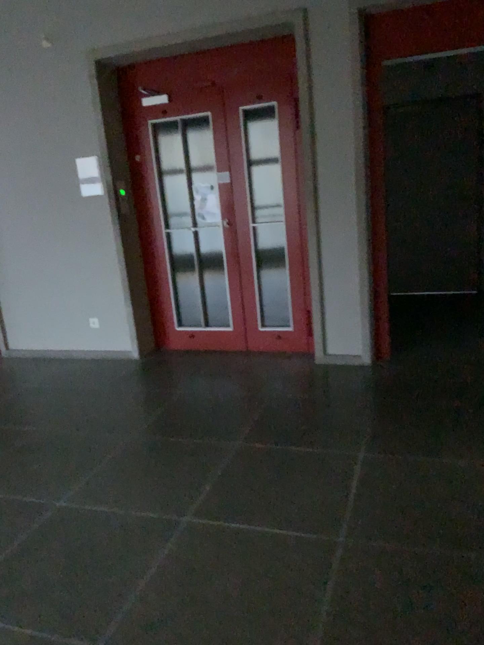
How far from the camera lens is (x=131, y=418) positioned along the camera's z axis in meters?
3.46

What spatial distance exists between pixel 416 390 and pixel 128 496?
6.34 ft

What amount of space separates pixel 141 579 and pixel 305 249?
2768mm

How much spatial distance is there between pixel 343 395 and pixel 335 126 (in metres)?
1.82

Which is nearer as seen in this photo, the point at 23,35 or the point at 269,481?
the point at 269,481

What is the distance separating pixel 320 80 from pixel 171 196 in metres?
1.56

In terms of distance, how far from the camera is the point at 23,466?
117 inches

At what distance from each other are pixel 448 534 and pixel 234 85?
3.36m

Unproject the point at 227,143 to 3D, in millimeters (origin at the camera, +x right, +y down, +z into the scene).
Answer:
(-109, -1338, 4184)

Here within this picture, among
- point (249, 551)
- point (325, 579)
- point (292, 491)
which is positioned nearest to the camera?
point (325, 579)

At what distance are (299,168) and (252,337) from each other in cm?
142

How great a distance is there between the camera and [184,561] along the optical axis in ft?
6.80

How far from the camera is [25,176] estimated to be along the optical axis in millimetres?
4625

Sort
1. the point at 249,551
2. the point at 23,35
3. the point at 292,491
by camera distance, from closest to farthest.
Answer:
1. the point at 249,551
2. the point at 292,491
3. the point at 23,35

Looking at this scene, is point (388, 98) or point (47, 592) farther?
point (388, 98)

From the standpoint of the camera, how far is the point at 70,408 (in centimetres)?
372

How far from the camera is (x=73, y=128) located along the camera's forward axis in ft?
14.3

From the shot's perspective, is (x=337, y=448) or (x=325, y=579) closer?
(x=325, y=579)

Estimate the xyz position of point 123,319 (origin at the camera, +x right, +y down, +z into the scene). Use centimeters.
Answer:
(-102, 4, 466)

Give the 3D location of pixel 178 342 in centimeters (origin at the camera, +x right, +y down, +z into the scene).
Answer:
(-54, 24, 472)

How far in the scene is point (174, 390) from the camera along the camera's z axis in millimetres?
3865

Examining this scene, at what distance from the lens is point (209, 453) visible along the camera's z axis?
2.91 m

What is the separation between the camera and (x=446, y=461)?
262 cm
